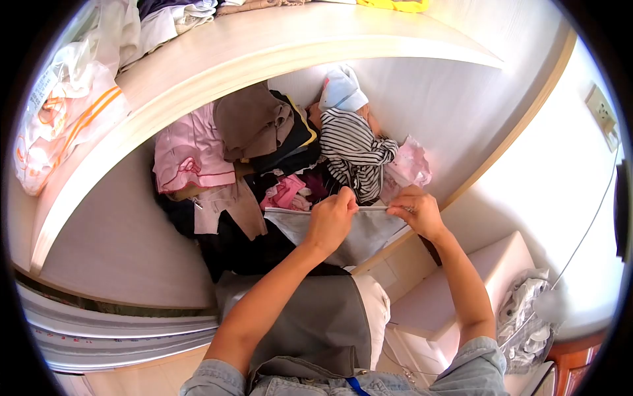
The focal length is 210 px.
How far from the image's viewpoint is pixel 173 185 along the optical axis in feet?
1.300

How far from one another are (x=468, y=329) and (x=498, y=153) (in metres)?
0.349

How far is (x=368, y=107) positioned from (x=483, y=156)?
0.434 metres

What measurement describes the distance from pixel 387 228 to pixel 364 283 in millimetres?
127

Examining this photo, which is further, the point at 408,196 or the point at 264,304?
the point at 408,196

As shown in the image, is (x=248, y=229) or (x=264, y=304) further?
(x=248, y=229)

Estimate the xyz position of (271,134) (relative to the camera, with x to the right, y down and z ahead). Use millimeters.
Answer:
(-112, -174, 440)

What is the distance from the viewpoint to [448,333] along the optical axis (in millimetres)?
262

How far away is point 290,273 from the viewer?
0.288 meters

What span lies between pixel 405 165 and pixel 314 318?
507 millimetres

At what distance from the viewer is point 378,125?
2.217ft

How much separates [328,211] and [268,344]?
386 millimetres

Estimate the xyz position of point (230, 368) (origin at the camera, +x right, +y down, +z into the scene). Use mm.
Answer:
(-110, 193, 176)

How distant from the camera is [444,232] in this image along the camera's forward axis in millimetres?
307

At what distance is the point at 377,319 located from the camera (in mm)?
354

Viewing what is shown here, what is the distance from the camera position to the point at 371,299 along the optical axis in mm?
358

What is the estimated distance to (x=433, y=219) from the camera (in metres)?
0.313

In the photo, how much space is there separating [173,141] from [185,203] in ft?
0.603

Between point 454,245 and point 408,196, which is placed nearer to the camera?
point 454,245

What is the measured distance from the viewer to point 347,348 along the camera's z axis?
268 mm

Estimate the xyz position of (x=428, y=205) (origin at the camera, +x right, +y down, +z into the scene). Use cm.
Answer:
(18.5, -0.7, 31.5)
